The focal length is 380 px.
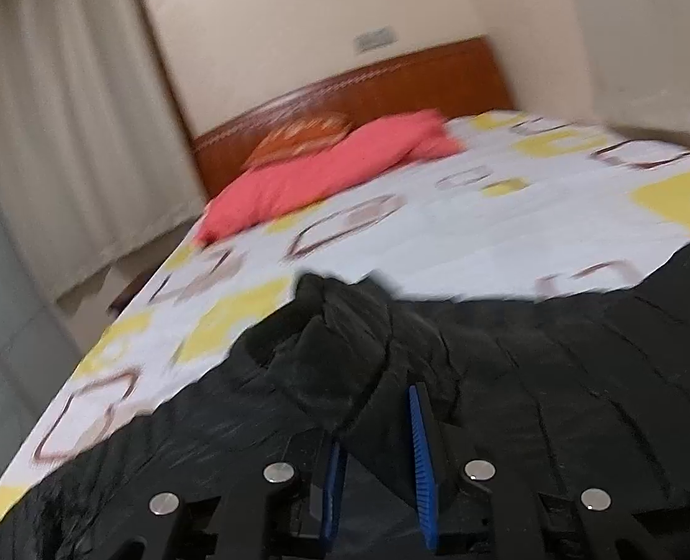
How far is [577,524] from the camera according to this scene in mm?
55

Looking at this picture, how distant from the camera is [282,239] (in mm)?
883

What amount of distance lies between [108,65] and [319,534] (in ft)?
6.343

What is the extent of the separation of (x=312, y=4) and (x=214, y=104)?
59.7 cm

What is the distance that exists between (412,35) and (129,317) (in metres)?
1.449

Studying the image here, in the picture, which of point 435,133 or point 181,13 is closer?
point 435,133

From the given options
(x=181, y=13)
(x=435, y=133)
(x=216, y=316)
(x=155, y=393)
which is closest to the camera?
(x=155, y=393)

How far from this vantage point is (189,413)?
36.4cm

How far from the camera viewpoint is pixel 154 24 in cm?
128.1

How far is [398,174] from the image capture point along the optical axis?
99.5 cm

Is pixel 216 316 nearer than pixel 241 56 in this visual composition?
Yes

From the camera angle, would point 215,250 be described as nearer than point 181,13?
Yes

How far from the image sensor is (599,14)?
1.631ft

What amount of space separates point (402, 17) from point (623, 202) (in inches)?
51.89

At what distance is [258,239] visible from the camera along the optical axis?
97.8cm

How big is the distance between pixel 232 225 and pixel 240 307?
0.597 meters

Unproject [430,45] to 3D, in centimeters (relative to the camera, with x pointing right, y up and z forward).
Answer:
(33.0, 98.5, 134.8)

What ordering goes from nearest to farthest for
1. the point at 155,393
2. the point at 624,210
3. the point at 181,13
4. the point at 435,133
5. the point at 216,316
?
the point at 624,210 < the point at 155,393 < the point at 216,316 < the point at 435,133 < the point at 181,13

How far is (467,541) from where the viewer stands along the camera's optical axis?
60 millimetres

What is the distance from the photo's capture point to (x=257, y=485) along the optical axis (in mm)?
73

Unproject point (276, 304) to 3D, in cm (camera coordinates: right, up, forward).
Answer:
(-10.5, -3.6, 57.3)

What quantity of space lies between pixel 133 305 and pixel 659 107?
1.341 m

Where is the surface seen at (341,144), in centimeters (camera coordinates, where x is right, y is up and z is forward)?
(-1.7, 41.8, 112.8)
